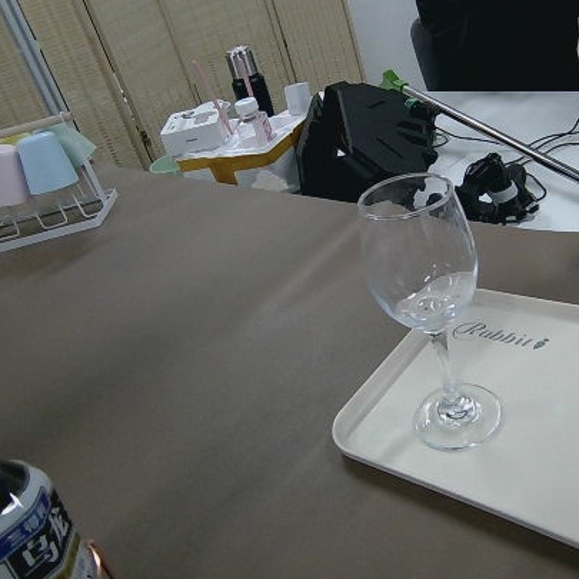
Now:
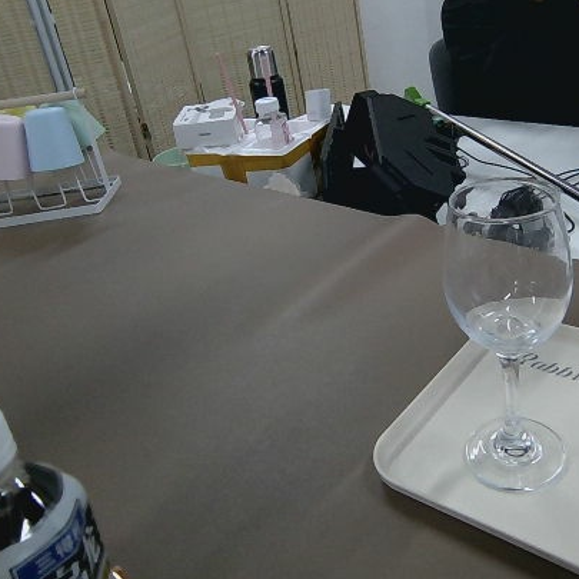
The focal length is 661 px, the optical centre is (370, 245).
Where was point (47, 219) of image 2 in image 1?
[51, 237]
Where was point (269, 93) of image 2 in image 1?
[249, 93]
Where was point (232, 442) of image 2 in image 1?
[214, 428]
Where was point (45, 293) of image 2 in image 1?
[50, 308]
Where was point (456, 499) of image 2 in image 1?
[403, 462]
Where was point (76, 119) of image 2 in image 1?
[66, 141]
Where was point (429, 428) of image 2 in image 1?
[385, 400]
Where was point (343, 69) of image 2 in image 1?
[334, 53]
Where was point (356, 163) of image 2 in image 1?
[337, 152]
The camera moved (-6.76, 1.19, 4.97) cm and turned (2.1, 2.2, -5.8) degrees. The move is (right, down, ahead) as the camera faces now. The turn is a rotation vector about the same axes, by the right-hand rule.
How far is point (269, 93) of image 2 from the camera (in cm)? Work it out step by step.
In image 1: (249, 93)
Lens distortion: small
With the camera's turn undone = (249, 93) rotated by (-2.1, -2.2, 5.8) degrees = (239, 105)
Parallax in x = 239 - 269 = -30 px
Pixels from centre = 239 - 370 = -131 px
Depth = (focal length * move right - pixels from centre * move ahead) / parallax = (661 * (-6.76) - (-131) * 4.97) / (-30) = (-4468.36 - (-651.07)) / (-30) = -3817.29 / (-30) = 127.2 cm
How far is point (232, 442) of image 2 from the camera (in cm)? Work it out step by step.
In image 1: (214, 428)
Lens distortion: small
With the camera's turn undone = (214, 428) rotated by (-2.1, -2.2, 5.8) degrees = (166, 438)
Parallax in x = 166 - 232 = -66 px
Pixels from centre = 166 - 370 = -204 px
Depth = (focal length * move right - pixels from centre * move ahead) / parallax = (661 * (-6.76) - (-204) * 4.97) / (-66) = (-4468.36 - (-1013.88)) / (-66) = -3454.48 / (-66) = 52.3 cm
